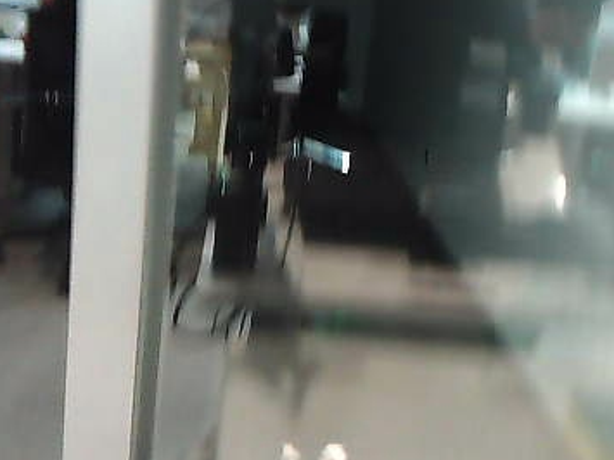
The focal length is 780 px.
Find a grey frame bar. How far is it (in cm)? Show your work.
Position in the image: (120, 173)
Opposite edges: (77, 169), (172, 173)
Size in the image = sqrt((172 - 77)^2 + (173 - 169)^2) = 95 px
Actual size ≈ 4.7 cm
Distance from the camera = focal length * actual size / size in the image = 780 * 4.7 / 95 = 38.6 cm
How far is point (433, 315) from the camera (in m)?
1.07
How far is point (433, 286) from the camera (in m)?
1.17
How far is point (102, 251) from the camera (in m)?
0.41
